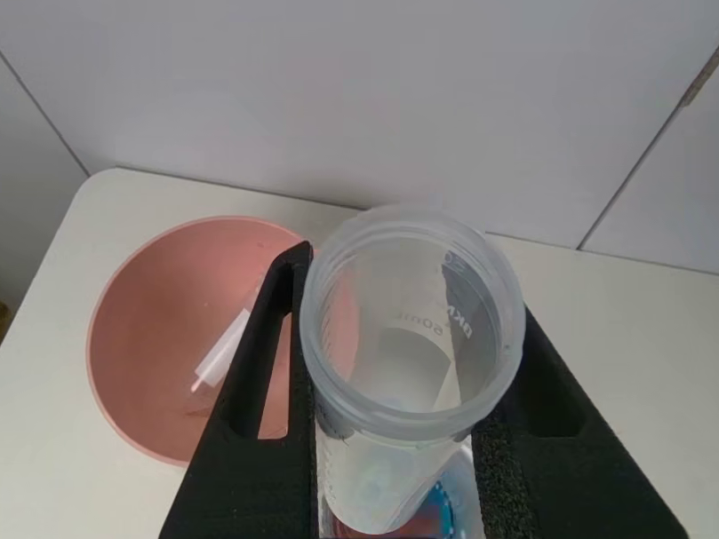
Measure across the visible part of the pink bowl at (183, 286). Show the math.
Actual size ≈ 14.0 cm
Edge pixels: (118, 431), (226, 217)
Size in the image = √((226 - 118)² + (431 - 217)²) = 240 px
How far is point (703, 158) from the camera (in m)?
0.310
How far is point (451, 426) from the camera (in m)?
0.082
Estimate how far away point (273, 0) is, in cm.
27.9
